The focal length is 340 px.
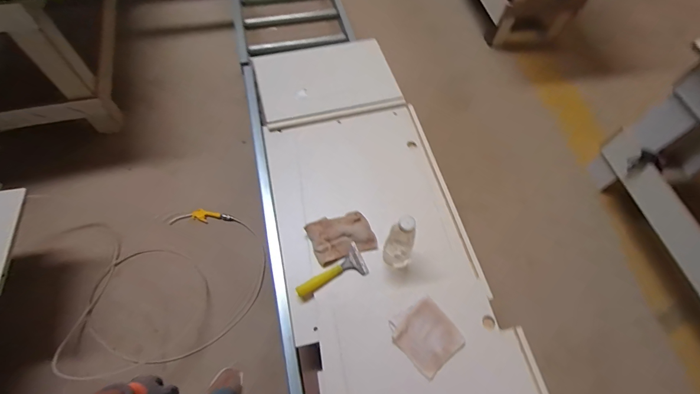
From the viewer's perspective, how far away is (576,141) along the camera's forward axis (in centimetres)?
197.0

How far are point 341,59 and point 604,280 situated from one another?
165.9 centimetres

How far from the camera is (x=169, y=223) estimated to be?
1.512 meters

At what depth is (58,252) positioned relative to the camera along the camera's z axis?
1364mm

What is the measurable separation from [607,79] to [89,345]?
2.986 metres

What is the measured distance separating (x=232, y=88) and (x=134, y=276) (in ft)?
3.355

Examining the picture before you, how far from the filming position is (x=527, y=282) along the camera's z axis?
75.34 inches

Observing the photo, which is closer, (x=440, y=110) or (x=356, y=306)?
(x=356, y=306)

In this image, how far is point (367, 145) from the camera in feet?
4.026

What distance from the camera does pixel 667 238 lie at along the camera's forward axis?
5.389 feet

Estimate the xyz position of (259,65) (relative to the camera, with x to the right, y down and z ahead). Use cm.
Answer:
(-38.7, -56.1, 145.2)

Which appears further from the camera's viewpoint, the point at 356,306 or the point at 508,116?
the point at 508,116

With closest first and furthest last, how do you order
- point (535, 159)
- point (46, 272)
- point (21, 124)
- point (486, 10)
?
point (46, 272)
point (21, 124)
point (535, 159)
point (486, 10)

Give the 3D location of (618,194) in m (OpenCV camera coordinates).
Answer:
(1.403, -0.014, 1.774)

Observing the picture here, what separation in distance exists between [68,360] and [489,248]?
207.9 cm

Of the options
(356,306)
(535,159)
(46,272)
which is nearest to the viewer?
(356,306)

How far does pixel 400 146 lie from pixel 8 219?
1.374 meters

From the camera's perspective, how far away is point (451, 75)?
7.066 feet

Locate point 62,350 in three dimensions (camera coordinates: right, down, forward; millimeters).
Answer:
(-1064, 569, 1258)

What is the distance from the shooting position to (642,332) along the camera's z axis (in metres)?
1.493

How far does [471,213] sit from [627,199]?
2.571ft

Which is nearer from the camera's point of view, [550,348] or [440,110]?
[550,348]

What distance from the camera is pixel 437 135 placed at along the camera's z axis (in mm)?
2190
